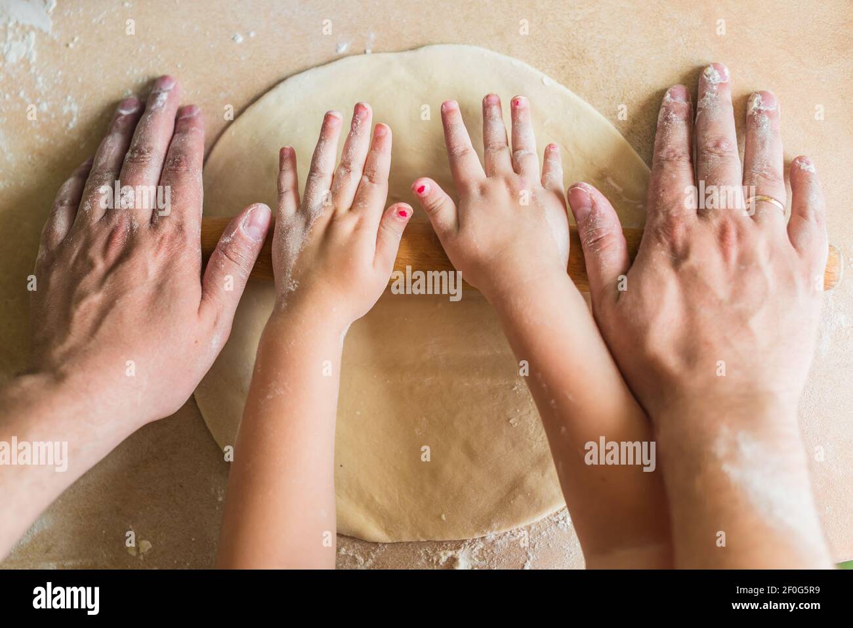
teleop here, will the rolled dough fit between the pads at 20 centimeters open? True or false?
False.
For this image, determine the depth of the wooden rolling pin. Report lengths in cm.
42.5
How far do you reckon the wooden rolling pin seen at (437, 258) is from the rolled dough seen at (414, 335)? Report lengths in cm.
4.7
